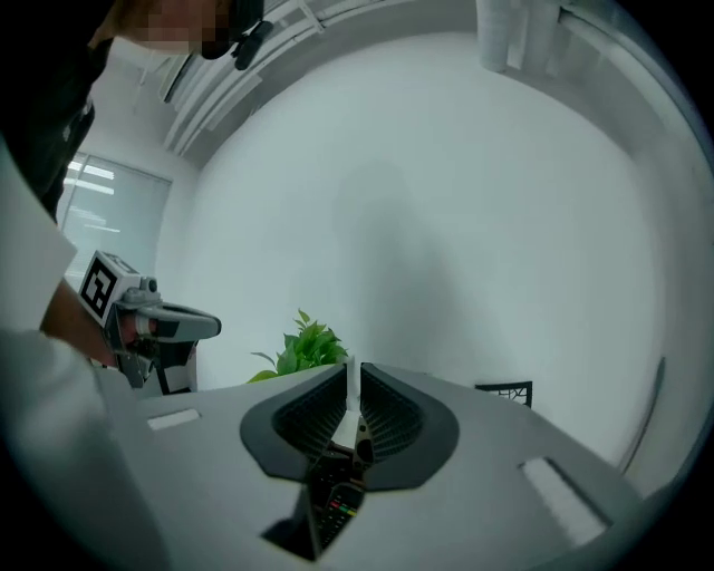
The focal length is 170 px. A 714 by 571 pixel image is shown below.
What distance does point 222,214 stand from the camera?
2.863 ft

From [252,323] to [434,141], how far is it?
95.2 centimetres

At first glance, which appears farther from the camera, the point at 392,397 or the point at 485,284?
the point at 485,284

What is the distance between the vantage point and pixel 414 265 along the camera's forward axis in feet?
1.34

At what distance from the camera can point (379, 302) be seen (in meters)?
0.44

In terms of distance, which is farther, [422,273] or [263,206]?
[263,206]

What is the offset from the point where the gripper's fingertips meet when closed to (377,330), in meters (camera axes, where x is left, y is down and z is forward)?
(-0.065, 0.075, 0.334)

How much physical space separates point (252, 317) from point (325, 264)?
17.10 inches

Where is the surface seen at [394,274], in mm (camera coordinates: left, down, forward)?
(-99, -21, 429)

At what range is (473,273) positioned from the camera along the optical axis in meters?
0.35

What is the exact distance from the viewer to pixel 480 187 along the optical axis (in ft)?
1.12

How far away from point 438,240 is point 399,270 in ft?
0.41

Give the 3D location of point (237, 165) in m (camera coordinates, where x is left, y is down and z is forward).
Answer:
(0.821, -0.812, 0.878)

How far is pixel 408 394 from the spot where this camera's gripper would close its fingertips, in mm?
50

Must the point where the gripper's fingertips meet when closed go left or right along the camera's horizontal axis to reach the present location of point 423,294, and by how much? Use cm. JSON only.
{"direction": "right", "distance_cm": 17.3}

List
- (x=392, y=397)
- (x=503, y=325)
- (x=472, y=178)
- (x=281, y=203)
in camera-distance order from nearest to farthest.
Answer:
(x=392, y=397) → (x=503, y=325) → (x=472, y=178) → (x=281, y=203)

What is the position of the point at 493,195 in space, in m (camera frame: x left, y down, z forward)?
(-0.349, -0.222, 0.329)

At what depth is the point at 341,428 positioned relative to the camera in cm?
36.2

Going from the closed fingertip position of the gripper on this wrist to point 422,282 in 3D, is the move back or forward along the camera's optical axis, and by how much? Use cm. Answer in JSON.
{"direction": "forward", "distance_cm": 29.4}

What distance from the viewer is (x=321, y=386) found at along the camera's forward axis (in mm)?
79

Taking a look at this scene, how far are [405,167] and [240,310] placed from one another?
882 millimetres

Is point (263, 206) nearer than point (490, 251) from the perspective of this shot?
No

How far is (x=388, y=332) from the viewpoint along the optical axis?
1.403 ft

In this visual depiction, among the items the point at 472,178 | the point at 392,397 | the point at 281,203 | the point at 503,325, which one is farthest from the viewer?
the point at 281,203

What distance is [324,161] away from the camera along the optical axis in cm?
54.7

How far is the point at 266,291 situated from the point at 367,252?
0.44 m

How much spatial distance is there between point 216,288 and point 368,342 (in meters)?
0.95
